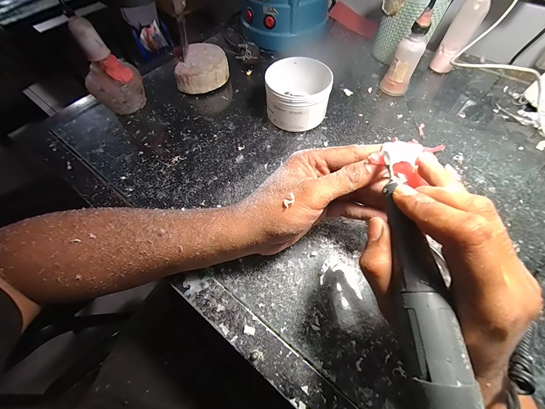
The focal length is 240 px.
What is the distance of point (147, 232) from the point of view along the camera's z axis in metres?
0.203

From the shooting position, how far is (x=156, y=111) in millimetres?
383

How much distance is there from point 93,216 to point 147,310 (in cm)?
32.6

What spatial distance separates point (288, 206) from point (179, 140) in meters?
0.242

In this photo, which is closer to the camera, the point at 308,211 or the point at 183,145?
the point at 308,211

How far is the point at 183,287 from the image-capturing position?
0.812 ft

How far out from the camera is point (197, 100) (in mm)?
395

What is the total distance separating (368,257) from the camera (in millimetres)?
149

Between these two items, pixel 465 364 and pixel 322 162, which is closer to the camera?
pixel 465 364

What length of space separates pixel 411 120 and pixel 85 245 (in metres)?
0.437

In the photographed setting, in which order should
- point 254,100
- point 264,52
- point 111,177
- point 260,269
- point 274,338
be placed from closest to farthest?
point 274,338 < point 260,269 < point 111,177 < point 254,100 < point 264,52

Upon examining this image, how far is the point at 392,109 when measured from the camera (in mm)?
376

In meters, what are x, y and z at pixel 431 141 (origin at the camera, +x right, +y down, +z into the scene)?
(0.229, -0.090, 0.341)

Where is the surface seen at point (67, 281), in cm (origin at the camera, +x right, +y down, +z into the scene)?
(-17.8, 6.7, 20.6)

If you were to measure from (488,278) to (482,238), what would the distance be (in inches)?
0.76

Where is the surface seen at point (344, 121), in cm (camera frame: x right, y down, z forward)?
(11.0, -12.8, 36.4)

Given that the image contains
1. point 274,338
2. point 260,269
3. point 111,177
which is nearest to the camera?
point 274,338

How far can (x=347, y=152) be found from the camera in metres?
0.197

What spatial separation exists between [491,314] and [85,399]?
528 mm

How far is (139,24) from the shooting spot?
0.687m

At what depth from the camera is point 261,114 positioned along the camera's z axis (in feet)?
1.227

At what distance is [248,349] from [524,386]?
18.8 cm
